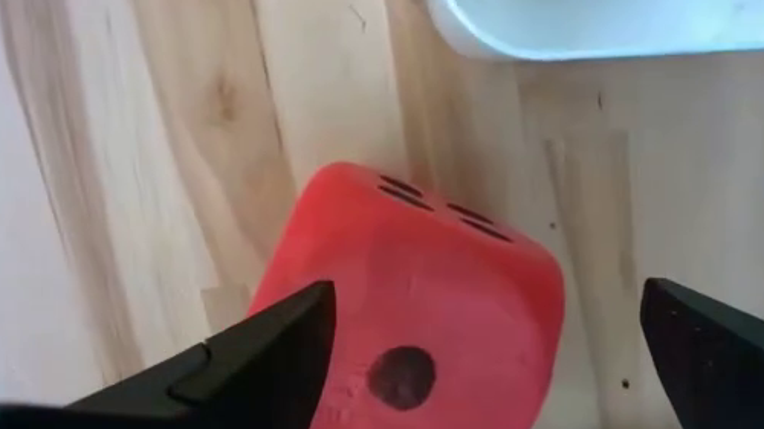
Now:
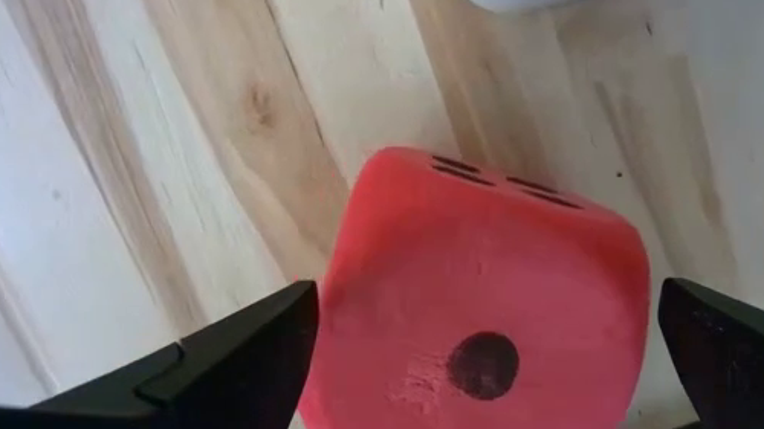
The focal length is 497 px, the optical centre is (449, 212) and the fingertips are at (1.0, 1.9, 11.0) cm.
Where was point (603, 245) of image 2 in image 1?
[528, 279]
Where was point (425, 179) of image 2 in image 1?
[370, 198]
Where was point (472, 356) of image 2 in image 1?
[393, 367]
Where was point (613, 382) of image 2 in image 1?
[520, 407]
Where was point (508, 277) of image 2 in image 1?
[435, 303]
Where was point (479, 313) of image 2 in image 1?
[404, 328]
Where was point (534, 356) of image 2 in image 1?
[451, 374]
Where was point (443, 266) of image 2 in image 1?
[378, 284]
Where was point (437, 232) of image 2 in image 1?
[377, 252]
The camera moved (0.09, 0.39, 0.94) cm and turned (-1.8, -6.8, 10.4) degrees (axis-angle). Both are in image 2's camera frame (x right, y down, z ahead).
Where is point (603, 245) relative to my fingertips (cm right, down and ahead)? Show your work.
In image 1: (528, 279)
Lens distortion: small
Without the rotation = (528, 279) rotated by (1.8, 6.8, -10.4) degrees = (599, 244)
Shift in x = 599 - 603 = -4 px, too small to triangulate
Depth: about 11.0 cm
Right of the camera = (x - centre x) * depth / focal length = (603 - 449) * 11.0 / 497 = 3.4 cm
Down from the camera = (y - centre y) * depth / focal length = (245 - 212) * 11.0 / 497 = 0.7 cm
Offset = (right, down, depth) - fingertips = (3.4, 0.7, 11.0) - (1.0, 1.9, 11.0) = (2.4, -1.2, 0.0) cm
Would closing now pinch that exact spot? maybe
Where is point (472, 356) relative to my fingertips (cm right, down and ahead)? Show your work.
In image 1: (393, 367)
Lens distortion: small
Without the rotation = (393, 367) rotated by (1.8, 6.8, -10.4) degrees = (479, 352)
Shift in x = 479 - 472 = 7 px, too small to triangulate
Depth: about 10.9 cm
Right of the camera = (x - centre x) * depth / focal length = (472 - 449) * 10.9 / 497 = 0.5 cm
Down from the camera = (y - centre y) * depth / focal length = (356 - 212) * 10.9 / 497 = 3.2 cm
Offset = (right, down, depth) - fingertips = (0.5, 3.2, 10.9) - (1.0, 1.9, 11.0) = (-0.5, 1.3, -0.1) cm
Would closing now pinch that exact spot? maybe
